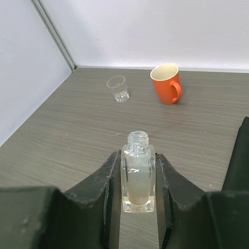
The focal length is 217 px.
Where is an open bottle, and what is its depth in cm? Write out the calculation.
Pixel: (138, 183)
Edge pixels: (138, 131), (138, 212)
Size in the image = 212 - 131 = 81 px
Real size ≈ 5.2 cm
Distance from the camera = focal length * real size / size in the image = 217 * 5.2 / 81 = 13.9 cm
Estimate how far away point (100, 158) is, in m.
0.603
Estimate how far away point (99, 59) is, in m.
0.970
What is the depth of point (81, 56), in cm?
100.6
